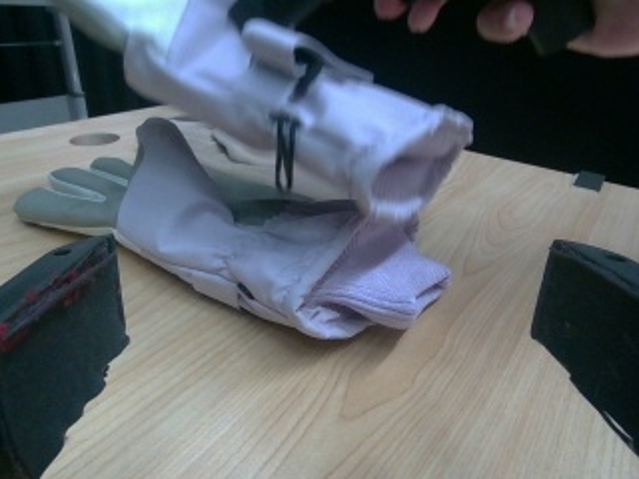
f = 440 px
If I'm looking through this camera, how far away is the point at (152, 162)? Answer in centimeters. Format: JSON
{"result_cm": 23.9}
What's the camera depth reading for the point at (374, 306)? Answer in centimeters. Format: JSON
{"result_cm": 17.7}
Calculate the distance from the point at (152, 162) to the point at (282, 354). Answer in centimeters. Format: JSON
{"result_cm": 13.3}
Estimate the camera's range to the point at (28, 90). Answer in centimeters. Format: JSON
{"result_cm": 125.6}
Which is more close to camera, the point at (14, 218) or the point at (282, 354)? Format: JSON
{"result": "point at (282, 354)"}
